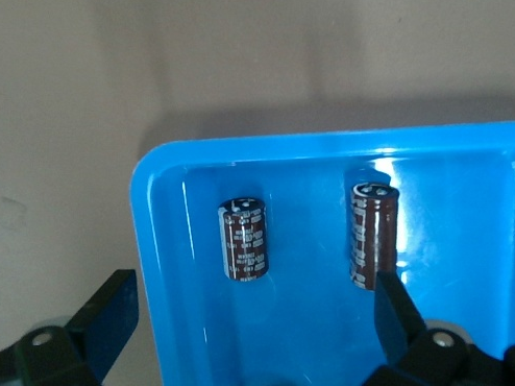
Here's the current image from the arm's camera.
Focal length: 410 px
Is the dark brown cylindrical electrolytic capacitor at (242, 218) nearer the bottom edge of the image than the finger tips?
No.
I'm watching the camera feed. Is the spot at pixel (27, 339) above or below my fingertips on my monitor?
In the shot, the spot at pixel (27, 339) is below the fingertips.
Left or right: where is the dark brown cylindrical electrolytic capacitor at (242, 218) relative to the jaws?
Left, that's it.
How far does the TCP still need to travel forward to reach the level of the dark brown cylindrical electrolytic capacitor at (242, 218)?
The dark brown cylindrical electrolytic capacitor at (242, 218): 3.3 inches.
